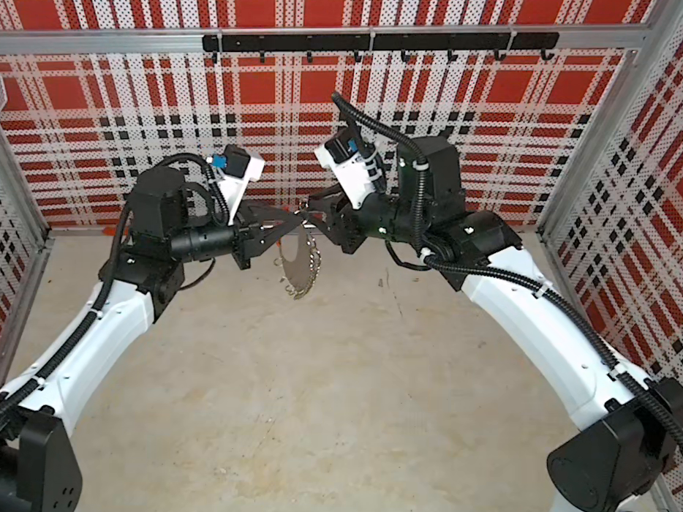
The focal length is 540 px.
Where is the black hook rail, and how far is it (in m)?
(501, 42), 0.904 m
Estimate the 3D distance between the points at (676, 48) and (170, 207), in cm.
88.8
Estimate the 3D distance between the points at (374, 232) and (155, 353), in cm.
55.1
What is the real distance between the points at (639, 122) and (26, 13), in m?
1.096
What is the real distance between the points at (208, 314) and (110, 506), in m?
0.405
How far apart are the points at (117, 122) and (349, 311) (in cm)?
60.8
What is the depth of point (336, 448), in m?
0.909
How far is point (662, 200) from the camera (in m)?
0.920
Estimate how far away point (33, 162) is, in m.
1.146
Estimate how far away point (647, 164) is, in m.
0.954
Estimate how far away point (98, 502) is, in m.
0.844
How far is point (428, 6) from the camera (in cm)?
89.8
